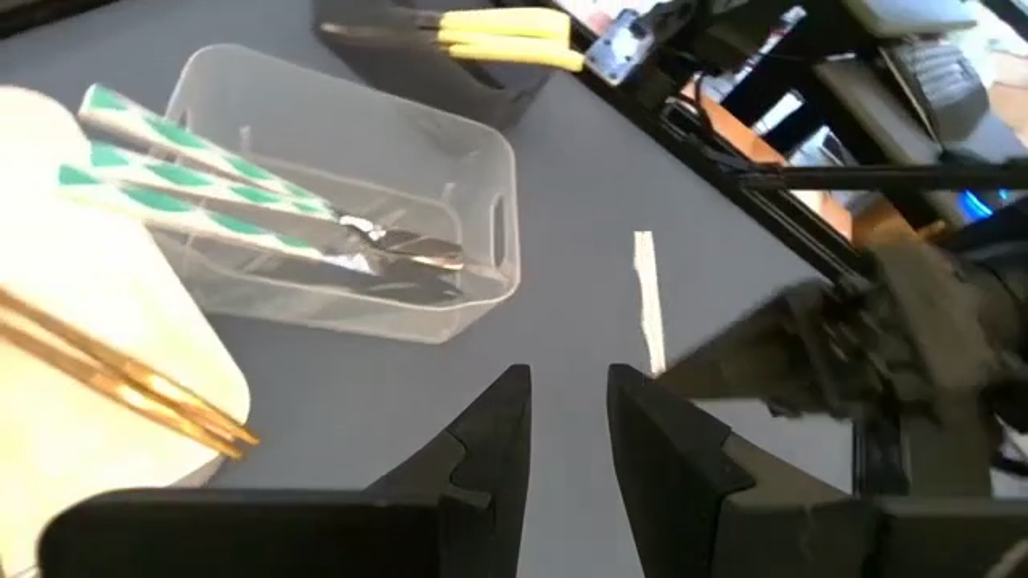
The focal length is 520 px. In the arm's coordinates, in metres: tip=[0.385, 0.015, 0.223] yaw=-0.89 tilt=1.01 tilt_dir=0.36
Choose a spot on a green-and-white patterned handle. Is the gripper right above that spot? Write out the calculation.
Green-and-white patterned handle: pixel (145, 203)
Going straight down, the gripper lands at: (350, 539)
Offset right in the picture: about -0.126 m
Offset up in the picture: about 0.111 m
Picture right, in the arm's axes = (cos(yaw), sin(yaw)) = (cos(-0.89), sin(-0.89)) = (0.629, -0.777)
Picture up, in the arm's axes = (-sin(yaw), cos(yaw)) = (0.777, 0.629)
Move = offset right * picture right + offset up * picture up = -0.126 * (0.629, -0.777) + 0.111 * (0.777, 0.629) = (0.007, 0.168) m
Goal = tip + move = (0.385, 0.015) + (0.007, 0.168) = (0.392, 0.183) m
Length of the move = sqrt(0.007^2 + 0.168^2) = 0.168 m
Lined up (within 0.02 m)? 0.168 >= 0.02, so no
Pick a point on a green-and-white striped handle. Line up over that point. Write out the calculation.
Green-and-white striped handle: pixel (108, 111)
Going straight down, the gripper lands at: (350, 539)
Offset right in the picture: about -0.151 m
Offset up in the picture: about 0.146 m
Picture right, in the arm's axes = (cos(yaw), sin(yaw)) = (cos(-0.89), sin(-0.89)) = (0.629, -0.777)
Picture up, in the arm's axes = (-sin(yaw), cos(yaw)) = (0.777, 0.629)
Move = offset right * picture right + offset up * picture up = -0.151 * (0.629, -0.777) + 0.146 * (0.777, 0.629) = (0.018, 0.209) m
Goal = tip + move = (0.385, 0.015) + (0.018, 0.209) = (0.403, 0.224) m
Length of the move = sqrt(0.018^2 + 0.209^2) = 0.210 m
Already lined up (within 0.02 m)? 0.210 >= 0.02, so no
